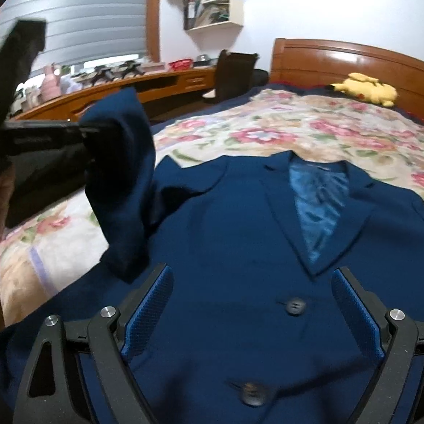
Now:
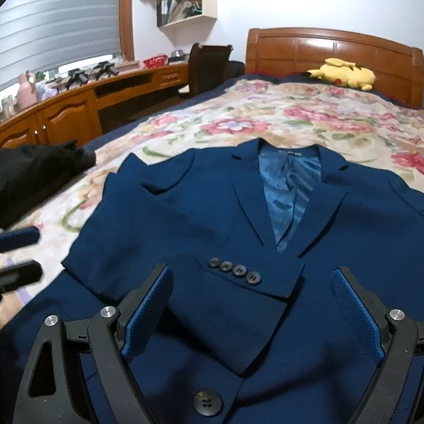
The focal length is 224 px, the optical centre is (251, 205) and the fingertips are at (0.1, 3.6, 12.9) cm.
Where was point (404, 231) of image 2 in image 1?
[423, 247]
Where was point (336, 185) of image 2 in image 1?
[363, 202]
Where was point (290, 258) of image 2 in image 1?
[321, 266]
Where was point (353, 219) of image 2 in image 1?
[379, 234]
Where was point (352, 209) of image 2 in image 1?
[377, 224]
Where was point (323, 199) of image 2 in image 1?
[352, 214]
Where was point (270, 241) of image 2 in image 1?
[303, 249]
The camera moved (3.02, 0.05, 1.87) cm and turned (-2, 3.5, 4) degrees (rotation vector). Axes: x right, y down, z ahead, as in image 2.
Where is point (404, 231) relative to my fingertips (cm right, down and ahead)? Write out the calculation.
Same point in image 1: (423, 247)
Lens distortion: too large to triangulate
Depth ≈ 23.2 cm
Right of the camera ≈ 19.2 cm
Down from the camera ≈ 3.2 cm
From the fingertips = (right, down, depth) - fingertips = (19.2, 3.2, 23.2) - (0.1, 3.6, 12.9) = (19.1, -0.4, 10.3) cm
Would closing now pinch that exact spot? no
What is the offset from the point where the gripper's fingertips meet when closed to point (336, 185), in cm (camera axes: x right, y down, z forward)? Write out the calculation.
Same point in image 1: (363, 202)
Lens distortion: too large to triangulate
Depth ≈ 32.8 cm
Right of the camera ≈ 13.2 cm
Down from the camera ≈ -3.1 cm
From the fingertips = (right, down, depth) - fingertips = (13.2, -3.1, 32.8) - (0.1, 3.6, 12.9) = (13.1, -6.7, 19.9) cm
Would closing now pinch that exact spot? no
